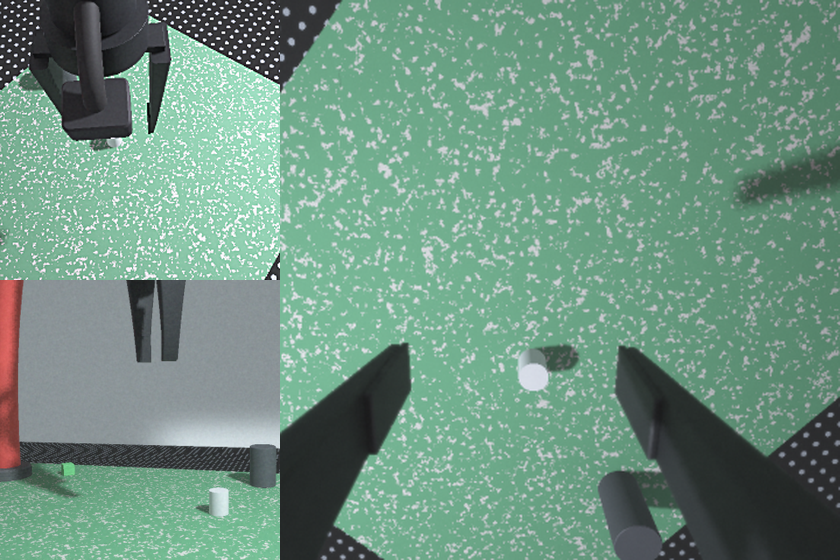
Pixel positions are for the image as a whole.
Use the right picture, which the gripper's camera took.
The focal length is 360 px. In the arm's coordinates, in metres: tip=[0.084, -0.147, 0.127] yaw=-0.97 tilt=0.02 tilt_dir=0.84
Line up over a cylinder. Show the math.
Cylinder: pixel (629, 518)
Where the gripper would land: (515, 264)
Offset right in the image ~ 0.099 m
Offset up in the image ~ -0.205 m
Image right, in the arm's axes = (cos(yaw), sin(yaw)) = (cos(-0.97), sin(-0.97)) = (0.565, -0.825)
Image up, in the arm's axes = (-sin(yaw), cos(yaw)) = (0.825, 0.565)
Move = offset right * image right + offset up * image up = 0.099 * (0.565, -0.825) + (-0.205) * (0.825, 0.565) = (-0.113, -0.197) m
New position = tip + move = (0.084, -0.147) + (-0.113, -0.197) = (-0.029, -0.344) m
Length of the move = sqrt((-0.113)**2 + (-0.197)**2) = 0.227 m
Lined up before moving (within 0.02 m)? 0.227 >= 0.02, so no
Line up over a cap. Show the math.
Cap: pixel (533, 369)
Where the gripper would land: (515, 264)
Offset right in the image ~ 0.016 m
Offset up in the image ~ -0.084 m
Image right, in the arm's axes = (cos(yaw), sin(yaw)) = (cos(-0.97), sin(-0.97)) = (0.565, -0.825)
Image up, in the arm's axes = (-sin(yaw), cos(yaw)) = (0.825, 0.565)
Move = offset right * image right + offset up * image up = 0.016 * (0.565, -0.825) + (-0.084) * (0.825, 0.565) = (-0.060, -0.061) m
New position = tip + move = (0.084, -0.147) + (-0.060, -0.061) = (0.024, -0.208) m
Length of the move = sqrt((-0.060)**2 + (-0.061)**2) = 0.086 m
Lined up before moving (within 0.02 m)? 0.086 >= 0.02, so no
